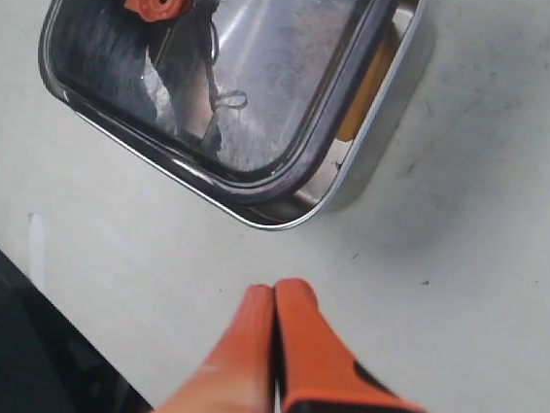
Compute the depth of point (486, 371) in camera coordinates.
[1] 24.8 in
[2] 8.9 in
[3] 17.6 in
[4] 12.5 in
2
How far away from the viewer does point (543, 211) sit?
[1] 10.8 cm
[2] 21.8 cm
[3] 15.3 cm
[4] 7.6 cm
2
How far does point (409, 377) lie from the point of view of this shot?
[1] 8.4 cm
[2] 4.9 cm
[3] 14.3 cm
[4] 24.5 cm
4
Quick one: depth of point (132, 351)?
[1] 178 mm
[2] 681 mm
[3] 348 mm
3
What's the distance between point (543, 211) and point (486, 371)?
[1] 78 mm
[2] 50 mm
1
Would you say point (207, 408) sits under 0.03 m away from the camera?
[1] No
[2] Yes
1
